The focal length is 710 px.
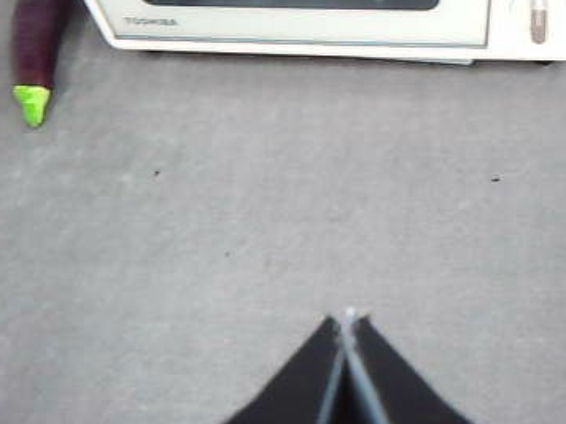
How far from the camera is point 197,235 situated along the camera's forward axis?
0.507 m

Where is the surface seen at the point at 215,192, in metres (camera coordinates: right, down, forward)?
(-0.048, -0.014, 0.524)

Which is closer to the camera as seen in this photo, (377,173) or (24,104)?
(377,173)

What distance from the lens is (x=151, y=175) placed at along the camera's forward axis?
21.37 inches

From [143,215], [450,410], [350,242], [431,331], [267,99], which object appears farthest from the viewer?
[267,99]

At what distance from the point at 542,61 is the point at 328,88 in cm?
16.8

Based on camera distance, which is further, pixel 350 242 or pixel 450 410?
pixel 350 242

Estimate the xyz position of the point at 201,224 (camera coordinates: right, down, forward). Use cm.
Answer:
(-5.7, 0.9, 51.2)

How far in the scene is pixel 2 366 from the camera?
1.576 feet

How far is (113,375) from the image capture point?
463mm

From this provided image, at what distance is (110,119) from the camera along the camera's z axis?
1.900 feet

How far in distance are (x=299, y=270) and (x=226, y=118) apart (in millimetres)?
149

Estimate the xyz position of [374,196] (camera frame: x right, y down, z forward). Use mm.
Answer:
(64, -11, 501)

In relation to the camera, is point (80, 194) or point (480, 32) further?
point (80, 194)

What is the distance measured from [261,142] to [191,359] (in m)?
0.172

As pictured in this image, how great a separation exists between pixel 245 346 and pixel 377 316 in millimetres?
85

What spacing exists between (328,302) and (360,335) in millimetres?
349

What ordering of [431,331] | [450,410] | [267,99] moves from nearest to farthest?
1. [450,410]
2. [431,331]
3. [267,99]

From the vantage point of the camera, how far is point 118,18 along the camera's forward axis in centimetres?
55.6

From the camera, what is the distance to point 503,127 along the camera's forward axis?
1.681 feet

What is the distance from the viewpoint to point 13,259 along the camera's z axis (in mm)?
524

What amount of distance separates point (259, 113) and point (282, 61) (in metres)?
0.056

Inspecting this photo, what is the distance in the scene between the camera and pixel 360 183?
50.8 cm
